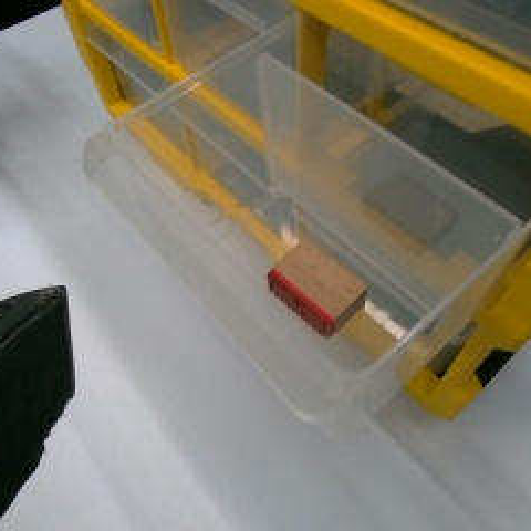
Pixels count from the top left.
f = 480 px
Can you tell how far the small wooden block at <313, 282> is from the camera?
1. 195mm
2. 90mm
1
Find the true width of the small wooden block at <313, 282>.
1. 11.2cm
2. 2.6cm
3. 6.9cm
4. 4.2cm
2
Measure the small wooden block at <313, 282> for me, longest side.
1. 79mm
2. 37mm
2
